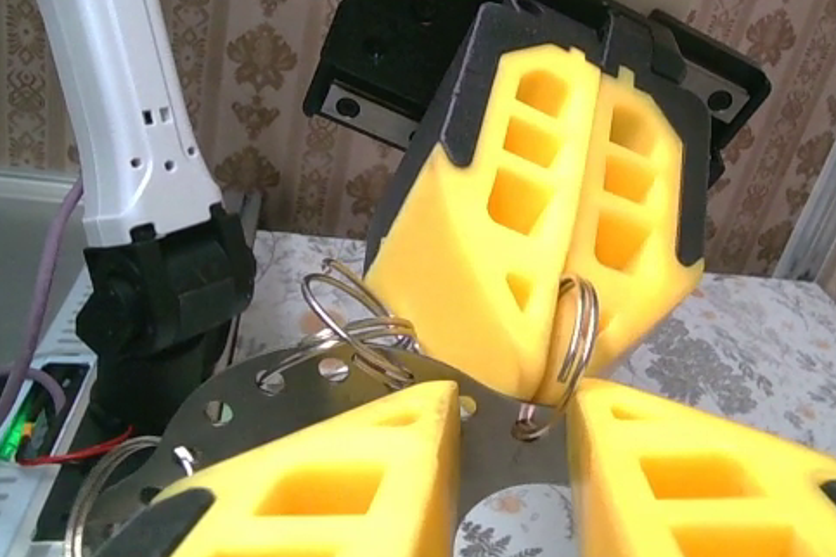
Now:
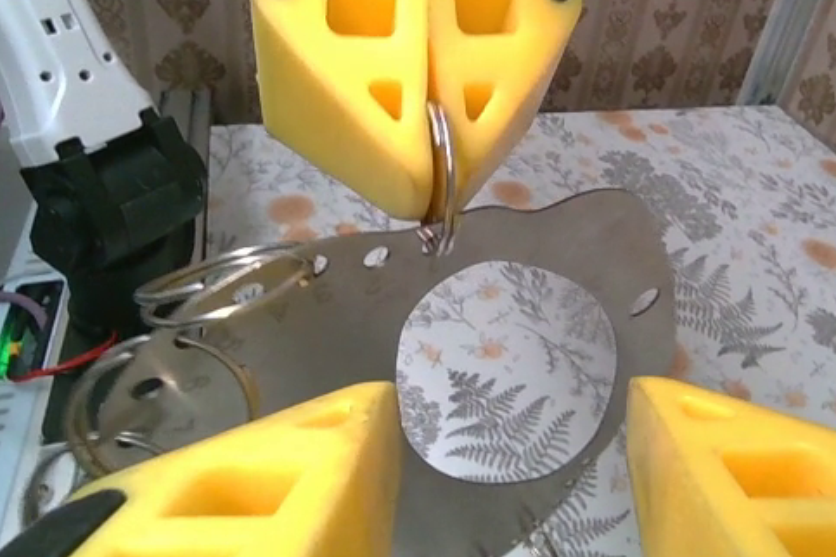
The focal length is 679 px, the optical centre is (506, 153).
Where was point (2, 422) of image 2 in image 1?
out of view
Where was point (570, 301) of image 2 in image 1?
hidden
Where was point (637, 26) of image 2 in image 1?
hidden
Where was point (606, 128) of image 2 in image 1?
hidden
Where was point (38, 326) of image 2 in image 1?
[55, 409]
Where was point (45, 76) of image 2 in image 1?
[135, 163]
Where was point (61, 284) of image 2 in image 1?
[85, 368]
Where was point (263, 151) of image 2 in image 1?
[304, 262]
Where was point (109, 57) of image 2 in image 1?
[193, 151]
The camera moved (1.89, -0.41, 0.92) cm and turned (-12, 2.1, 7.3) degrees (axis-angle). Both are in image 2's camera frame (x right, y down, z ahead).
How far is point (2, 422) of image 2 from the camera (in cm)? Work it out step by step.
Same point in image 1: out of view, so can't triangulate
Estimated depth ≈ 38.9 cm
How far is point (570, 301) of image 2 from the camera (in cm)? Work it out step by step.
Same point in image 1: hidden, so can't triangulate
Estimated depth ≈ 54.2 cm
